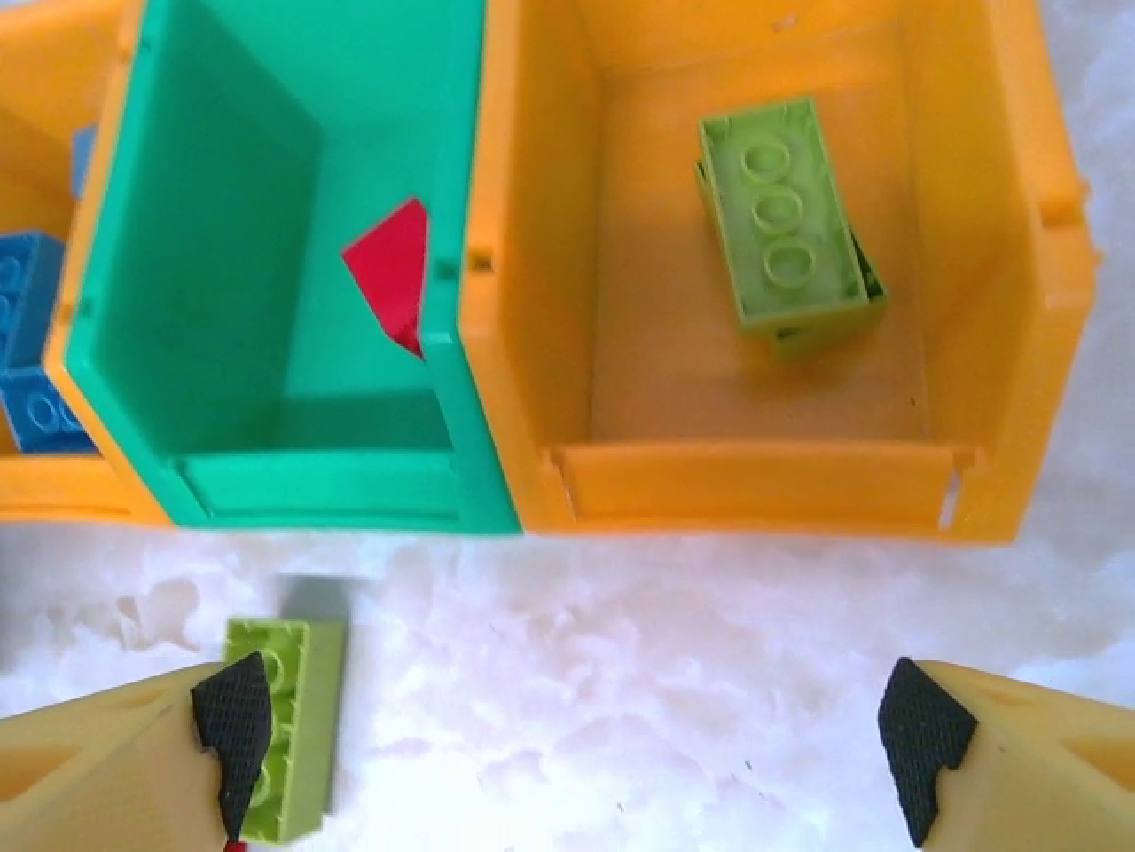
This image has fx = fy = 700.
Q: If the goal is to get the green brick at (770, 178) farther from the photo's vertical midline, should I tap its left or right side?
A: Left
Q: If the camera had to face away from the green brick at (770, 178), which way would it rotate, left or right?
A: Left
